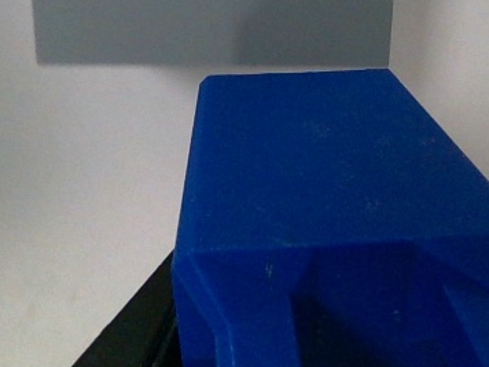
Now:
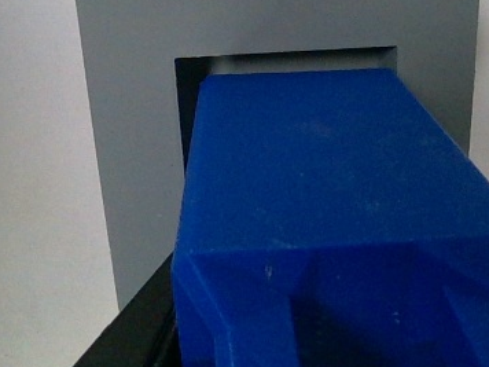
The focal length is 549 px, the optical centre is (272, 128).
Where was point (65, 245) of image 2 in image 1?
[14, 99]
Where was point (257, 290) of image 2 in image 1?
on the gripper
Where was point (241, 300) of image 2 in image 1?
on the gripper
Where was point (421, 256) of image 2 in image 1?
on the gripper
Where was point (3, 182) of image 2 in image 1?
out of view
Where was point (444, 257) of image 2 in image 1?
on the gripper
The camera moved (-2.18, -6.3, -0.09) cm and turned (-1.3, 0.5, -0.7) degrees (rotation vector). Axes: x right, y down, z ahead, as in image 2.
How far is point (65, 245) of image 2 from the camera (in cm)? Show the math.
Match in image 1: (14, 99)
Lens distortion: small
With the camera's turn undone = (14, 99) rotated by (1.3, -0.5, 0.7) degrees = (8, 83)
Disparity in y = 83 - 245 = -162 px
Pixels from centre = 83 - 128 = -45 px
Depth = (focal length · move down - pixels from centre · move ahead) / disparity = (549 · (-6.3) - (-45) · (-0.09)) / (-162) = (-3458.7 - 4.05) / (-162) = -3462.75 / (-162) = 21.4 cm
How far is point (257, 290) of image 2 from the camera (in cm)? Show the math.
Match in image 1: it moves with the camera, so can't triangulate
Depth by eye ≈ 6.4 cm
